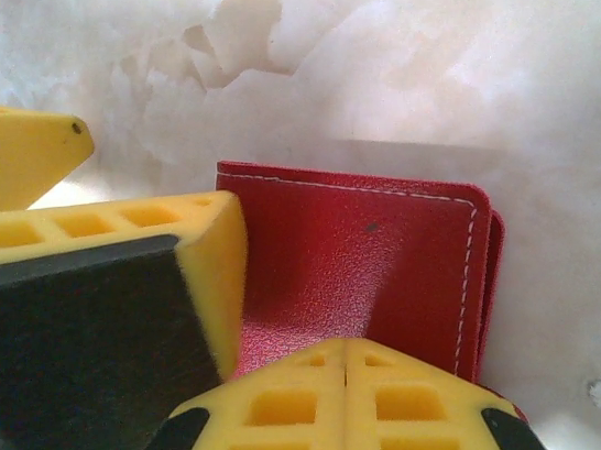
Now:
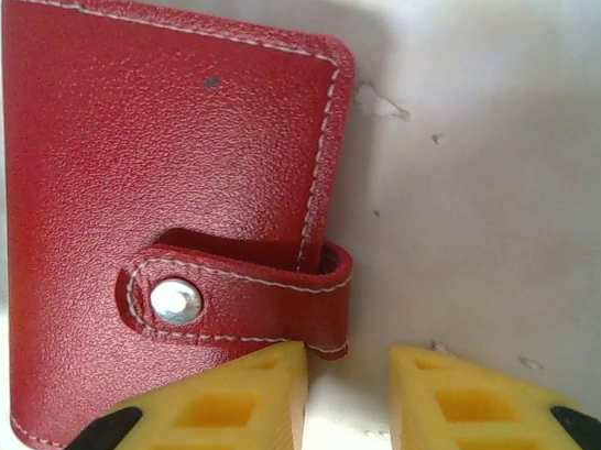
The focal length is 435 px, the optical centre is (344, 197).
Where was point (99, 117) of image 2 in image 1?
moved
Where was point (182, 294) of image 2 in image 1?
out of view
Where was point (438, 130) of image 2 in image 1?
out of view
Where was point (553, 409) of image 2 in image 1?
on the gripper
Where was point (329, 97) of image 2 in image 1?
moved
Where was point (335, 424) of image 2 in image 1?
out of view
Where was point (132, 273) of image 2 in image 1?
out of view
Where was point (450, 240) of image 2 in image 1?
out of view
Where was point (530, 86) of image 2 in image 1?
out of view
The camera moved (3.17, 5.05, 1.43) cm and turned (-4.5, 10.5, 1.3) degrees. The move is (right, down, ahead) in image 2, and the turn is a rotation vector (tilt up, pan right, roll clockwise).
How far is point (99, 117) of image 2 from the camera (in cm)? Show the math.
Match in image 1: it moved, so can't triangulate
Estimated depth ≈ 8.2 cm
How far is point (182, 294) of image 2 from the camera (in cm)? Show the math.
Match in image 1: out of view, so can't triangulate
Estimated depth ≈ 8.5 cm
